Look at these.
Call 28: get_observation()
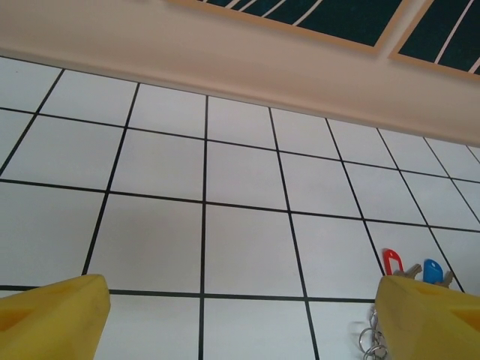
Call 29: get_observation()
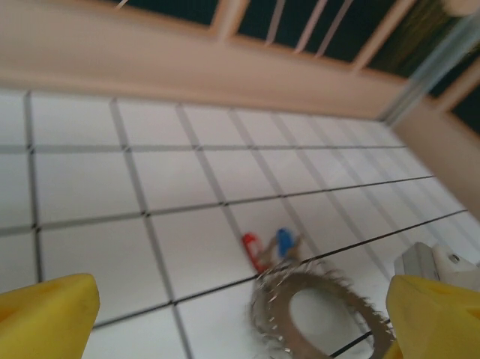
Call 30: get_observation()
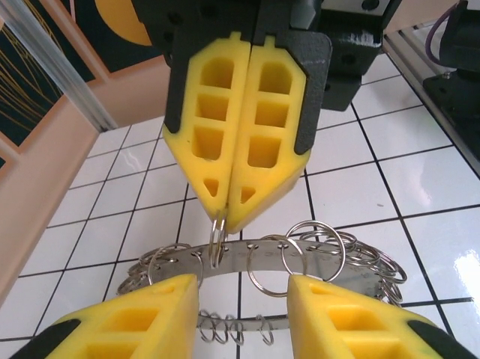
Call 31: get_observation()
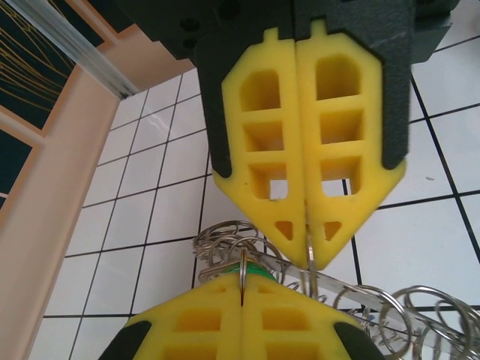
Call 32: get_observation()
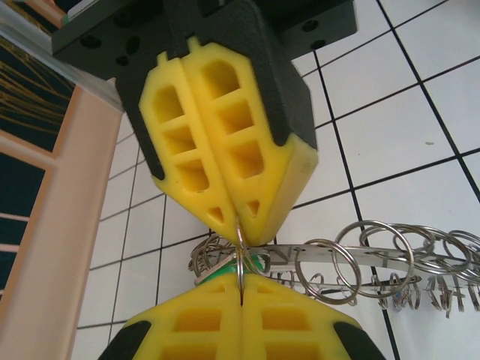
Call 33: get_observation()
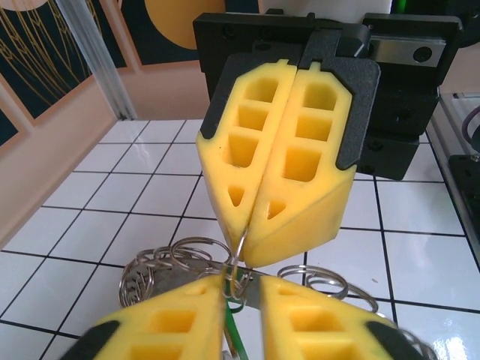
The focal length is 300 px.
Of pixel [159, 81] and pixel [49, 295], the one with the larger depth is pixel [159, 81].
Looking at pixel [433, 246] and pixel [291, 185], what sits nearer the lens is pixel [291, 185].
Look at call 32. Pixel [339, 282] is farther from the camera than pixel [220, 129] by 7.4 inches.
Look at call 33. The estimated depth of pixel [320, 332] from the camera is 2.4 inches.
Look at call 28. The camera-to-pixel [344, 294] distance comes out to 11.6 inches.
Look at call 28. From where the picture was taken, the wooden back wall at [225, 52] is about 17.6 inches away.
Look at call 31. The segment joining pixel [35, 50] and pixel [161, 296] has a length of 23.0 inches.
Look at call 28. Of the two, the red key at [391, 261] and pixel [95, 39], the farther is pixel [95, 39].
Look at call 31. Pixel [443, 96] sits 13.2 inches from the camera.
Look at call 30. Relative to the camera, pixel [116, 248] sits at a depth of 18.5 inches.
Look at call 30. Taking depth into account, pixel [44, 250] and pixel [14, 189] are 5.7 inches apart.
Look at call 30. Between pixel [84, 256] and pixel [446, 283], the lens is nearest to pixel [446, 283].
